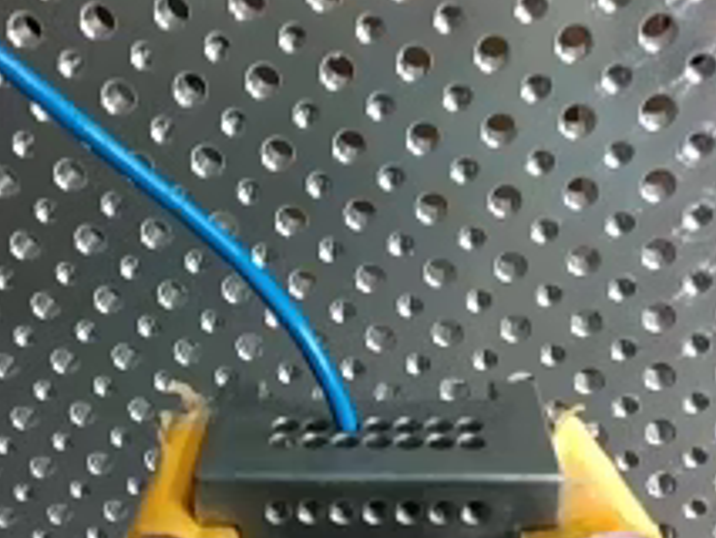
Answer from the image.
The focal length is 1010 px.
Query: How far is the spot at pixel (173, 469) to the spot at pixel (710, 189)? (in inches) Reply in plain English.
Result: Going straight from the spot at pixel (173, 469) to the spot at pixel (710, 189) covers 7.4 in.
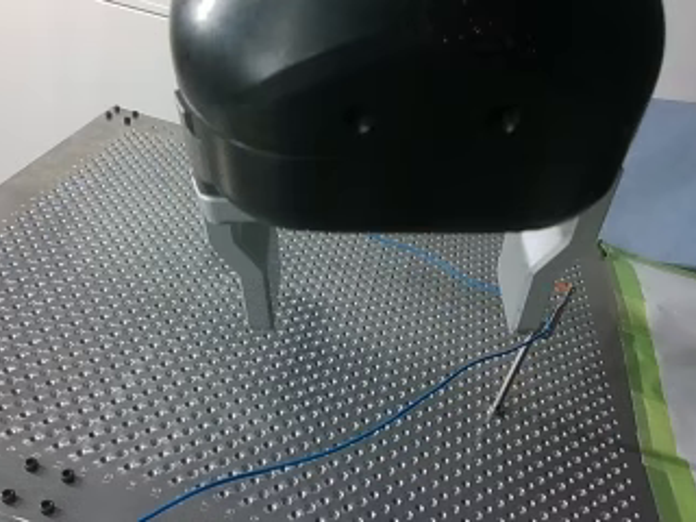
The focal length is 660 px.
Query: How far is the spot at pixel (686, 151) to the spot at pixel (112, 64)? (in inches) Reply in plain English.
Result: Going straight from the spot at pixel (686, 151) to the spot at pixel (112, 64) covers 48.3 in.
